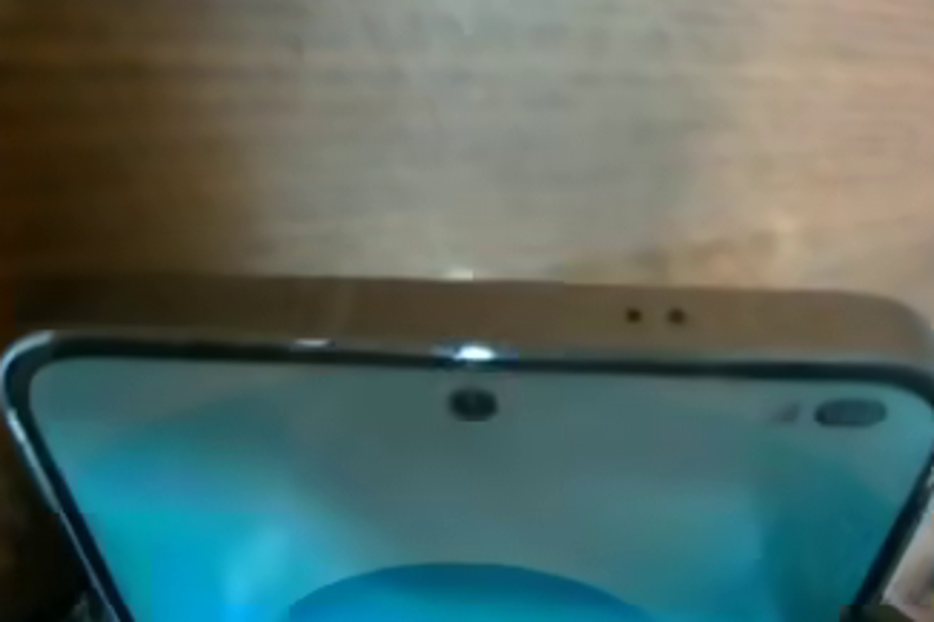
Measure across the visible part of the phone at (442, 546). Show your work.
True size: about 6.8 cm
Edges: (75, 546), (903, 546)
Apparent size = 903 - 75 = 828 px
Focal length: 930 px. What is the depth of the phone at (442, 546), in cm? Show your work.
Depth = focal length * true size / apparent size = 930 * 6.8 / 828 = 7.6 cm
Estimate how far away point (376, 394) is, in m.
0.066
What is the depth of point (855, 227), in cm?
18.1
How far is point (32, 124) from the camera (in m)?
0.065
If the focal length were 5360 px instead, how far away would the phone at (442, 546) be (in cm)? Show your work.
Depth = focal length * true size / apparent size = 5360 * 6.8 / 828 = 44.0 cm
